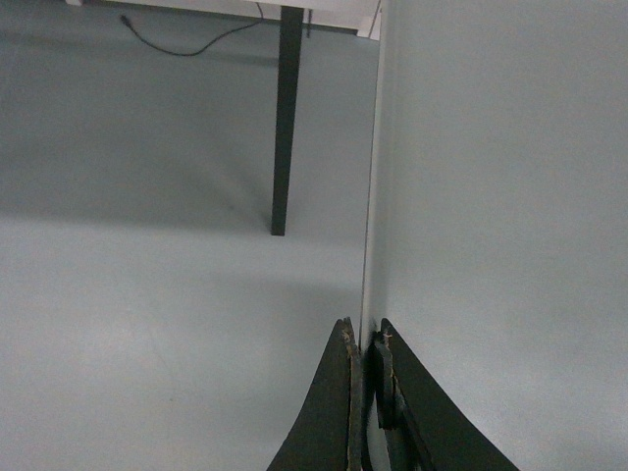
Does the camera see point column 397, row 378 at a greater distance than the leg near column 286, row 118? no
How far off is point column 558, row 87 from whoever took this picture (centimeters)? 13.8
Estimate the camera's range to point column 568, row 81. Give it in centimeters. 13.9
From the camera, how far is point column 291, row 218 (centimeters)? 103.1
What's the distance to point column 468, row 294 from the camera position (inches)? 4.4
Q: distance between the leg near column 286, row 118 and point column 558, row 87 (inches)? 24.8
